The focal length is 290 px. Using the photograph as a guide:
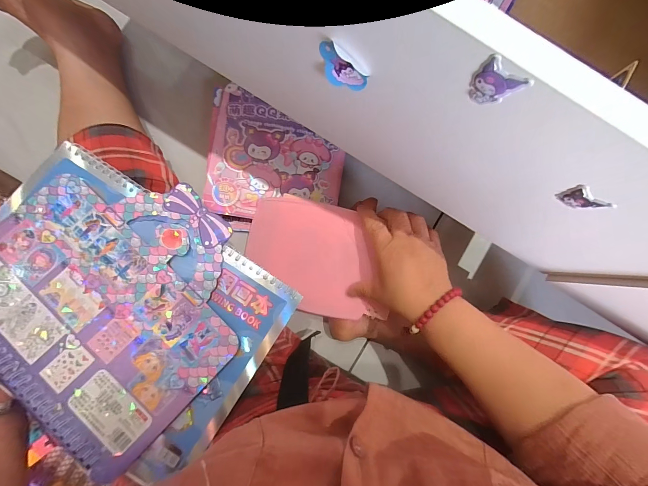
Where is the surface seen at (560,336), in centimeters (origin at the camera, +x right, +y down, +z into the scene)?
(25.6, 10.1, 31.9)

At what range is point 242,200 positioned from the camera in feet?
1.361

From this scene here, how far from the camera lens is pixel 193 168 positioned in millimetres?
458

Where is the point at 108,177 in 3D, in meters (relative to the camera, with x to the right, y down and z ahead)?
(-0.216, -0.066, 0.294)

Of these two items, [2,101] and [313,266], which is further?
[2,101]

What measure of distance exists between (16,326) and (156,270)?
0.126m

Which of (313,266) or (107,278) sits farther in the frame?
(313,266)

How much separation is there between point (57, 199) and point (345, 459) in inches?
13.35

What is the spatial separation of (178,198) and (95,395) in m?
0.191

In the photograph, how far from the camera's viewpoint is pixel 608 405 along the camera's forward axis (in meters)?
0.220

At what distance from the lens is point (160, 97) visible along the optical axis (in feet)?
1.488

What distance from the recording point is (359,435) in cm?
21.3

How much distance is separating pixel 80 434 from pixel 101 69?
1.403ft

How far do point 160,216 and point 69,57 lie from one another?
0.276 meters

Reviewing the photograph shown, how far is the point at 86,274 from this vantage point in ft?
0.912

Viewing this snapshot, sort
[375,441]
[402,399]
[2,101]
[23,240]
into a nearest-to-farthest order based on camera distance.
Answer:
1. [375,441]
2. [402,399]
3. [23,240]
4. [2,101]

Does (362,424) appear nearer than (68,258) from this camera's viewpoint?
Yes

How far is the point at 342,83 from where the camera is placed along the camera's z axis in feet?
0.699

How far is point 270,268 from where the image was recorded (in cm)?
39.9

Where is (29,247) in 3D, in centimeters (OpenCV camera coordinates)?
(-27.6, 0.5, 27.5)

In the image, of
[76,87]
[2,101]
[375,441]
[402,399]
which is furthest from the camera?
[2,101]

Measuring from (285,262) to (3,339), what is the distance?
0.905 ft

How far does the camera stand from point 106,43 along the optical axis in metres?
0.401
